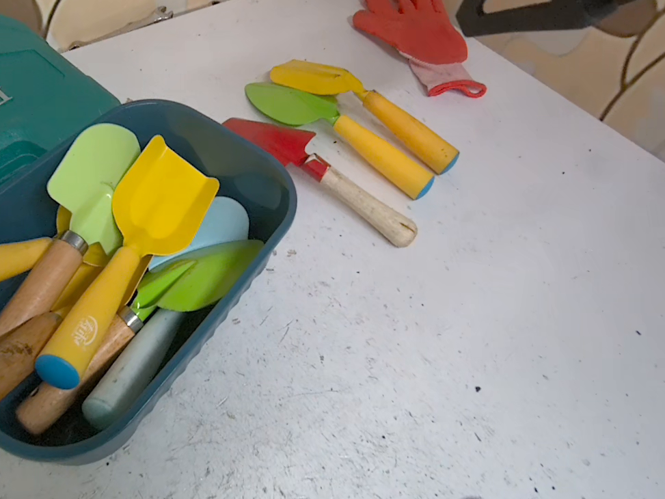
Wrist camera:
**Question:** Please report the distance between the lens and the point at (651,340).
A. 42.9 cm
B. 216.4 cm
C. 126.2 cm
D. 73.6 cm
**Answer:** A

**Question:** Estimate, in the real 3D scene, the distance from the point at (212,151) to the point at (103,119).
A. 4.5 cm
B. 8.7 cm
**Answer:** B

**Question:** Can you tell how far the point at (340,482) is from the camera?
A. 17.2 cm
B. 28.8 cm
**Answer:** B

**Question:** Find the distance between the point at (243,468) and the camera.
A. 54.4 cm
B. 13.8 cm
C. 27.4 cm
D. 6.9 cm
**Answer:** C

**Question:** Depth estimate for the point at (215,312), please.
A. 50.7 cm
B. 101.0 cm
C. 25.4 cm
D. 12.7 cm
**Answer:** C

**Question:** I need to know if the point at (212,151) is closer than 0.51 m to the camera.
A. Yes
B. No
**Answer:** A

